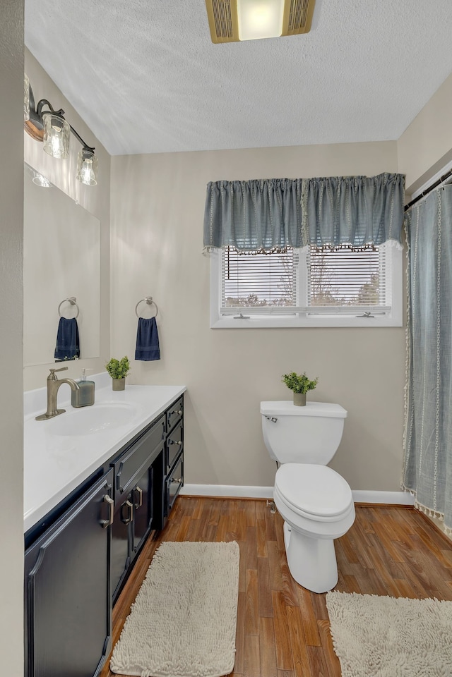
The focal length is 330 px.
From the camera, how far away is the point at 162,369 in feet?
8.14

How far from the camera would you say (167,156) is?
8.05 feet

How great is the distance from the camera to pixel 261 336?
241 cm

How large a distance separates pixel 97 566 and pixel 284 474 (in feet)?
3.42

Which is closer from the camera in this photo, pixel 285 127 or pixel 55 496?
pixel 55 496

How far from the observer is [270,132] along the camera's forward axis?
7.30 ft

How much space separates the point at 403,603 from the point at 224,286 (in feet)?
6.65

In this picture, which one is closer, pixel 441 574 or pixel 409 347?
pixel 441 574

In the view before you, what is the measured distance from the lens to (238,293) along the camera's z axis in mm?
2467

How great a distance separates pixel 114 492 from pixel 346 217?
7.09 ft

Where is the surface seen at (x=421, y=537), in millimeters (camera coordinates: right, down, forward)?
(1184, 1205, 2027)

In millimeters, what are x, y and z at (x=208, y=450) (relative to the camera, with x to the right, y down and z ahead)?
(-128, 826, 2469)

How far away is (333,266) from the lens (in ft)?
7.90

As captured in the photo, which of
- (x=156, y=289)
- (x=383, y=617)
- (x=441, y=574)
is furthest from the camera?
(x=156, y=289)

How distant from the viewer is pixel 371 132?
7.32 feet

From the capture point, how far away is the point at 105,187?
242 cm

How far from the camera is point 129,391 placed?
7.46 ft

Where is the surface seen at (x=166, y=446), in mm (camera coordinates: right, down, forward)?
(-348, 628, 1948)

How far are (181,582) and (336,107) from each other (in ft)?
8.92

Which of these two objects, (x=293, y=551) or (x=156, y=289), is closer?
(x=293, y=551)

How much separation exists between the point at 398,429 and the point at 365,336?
0.70m

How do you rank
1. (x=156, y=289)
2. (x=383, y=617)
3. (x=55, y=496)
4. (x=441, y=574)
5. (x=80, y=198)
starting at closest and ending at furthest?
(x=55, y=496), (x=383, y=617), (x=441, y=574), (x=80, y=198), (x=156, y=289)

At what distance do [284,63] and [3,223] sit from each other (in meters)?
1.76
